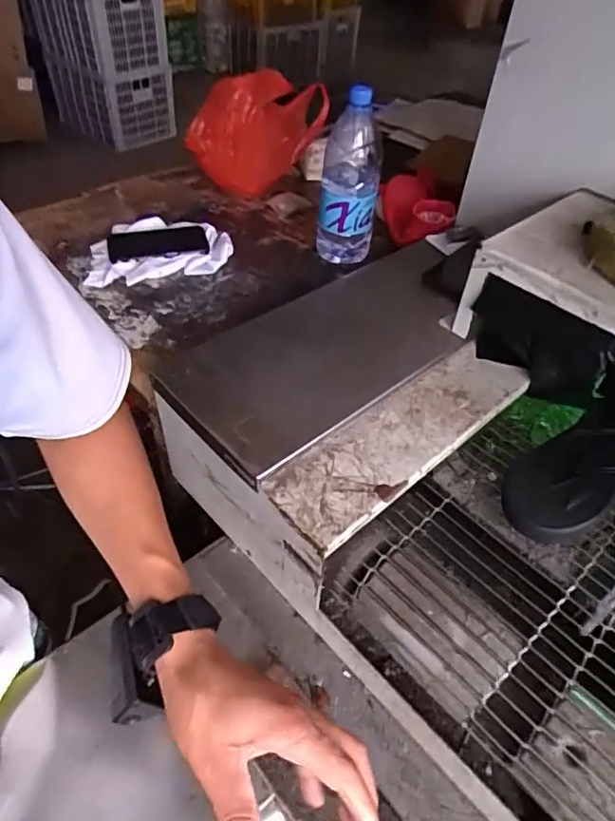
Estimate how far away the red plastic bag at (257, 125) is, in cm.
104.1
